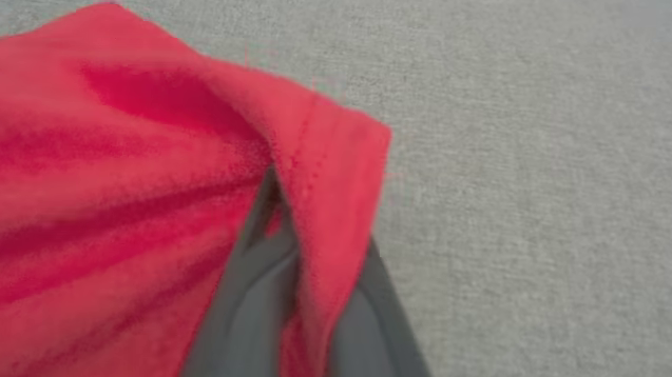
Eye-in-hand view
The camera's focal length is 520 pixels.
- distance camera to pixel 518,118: 215 millimeters.
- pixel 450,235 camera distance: 180 millimeters.
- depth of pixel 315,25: 233 millimeters.
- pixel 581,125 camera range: 218 millimeters.
